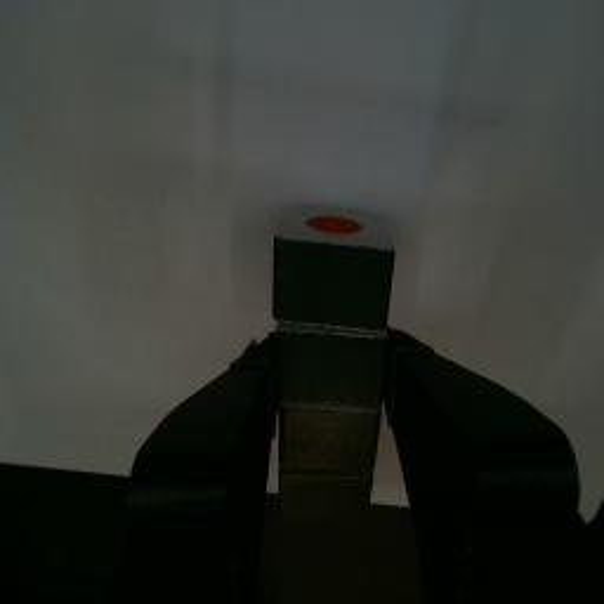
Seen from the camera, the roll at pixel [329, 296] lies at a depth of 12 cm.
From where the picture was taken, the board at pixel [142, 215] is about 15 cm away.
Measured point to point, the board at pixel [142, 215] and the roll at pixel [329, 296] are 8 cm apart.
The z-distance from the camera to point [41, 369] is 17 cm.
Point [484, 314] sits 16 cm from the camera.
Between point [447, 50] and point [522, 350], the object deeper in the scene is point [522, 350].
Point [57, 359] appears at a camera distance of 17 cm.
